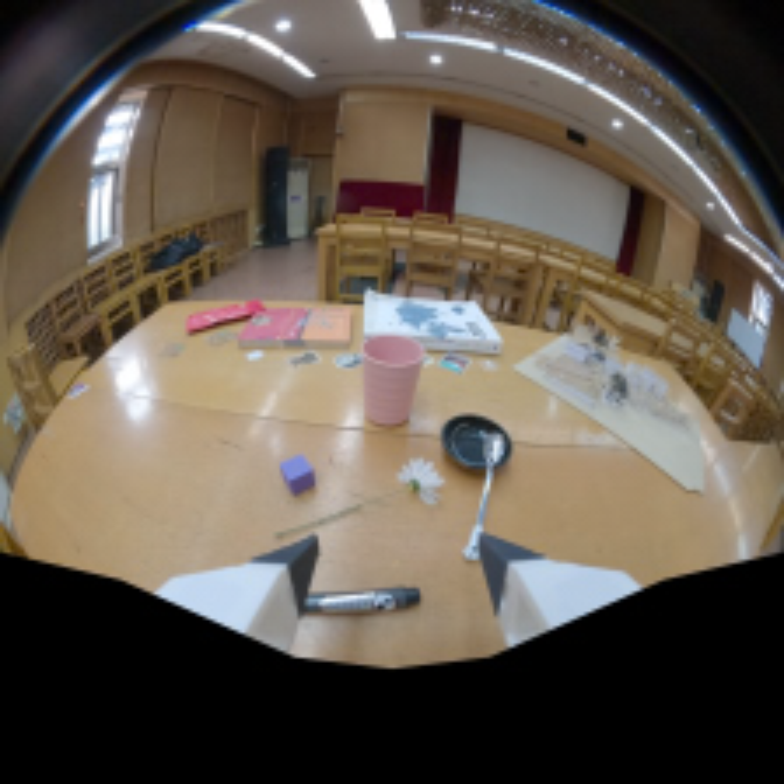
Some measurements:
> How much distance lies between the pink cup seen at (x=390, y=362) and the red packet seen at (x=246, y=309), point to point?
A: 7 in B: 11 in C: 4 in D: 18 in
D
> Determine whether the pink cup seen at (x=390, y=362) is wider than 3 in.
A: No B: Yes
A
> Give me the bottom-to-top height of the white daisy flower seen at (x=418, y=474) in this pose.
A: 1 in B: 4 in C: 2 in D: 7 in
A
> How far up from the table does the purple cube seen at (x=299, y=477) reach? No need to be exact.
1 in
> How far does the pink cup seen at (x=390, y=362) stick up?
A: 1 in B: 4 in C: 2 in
B
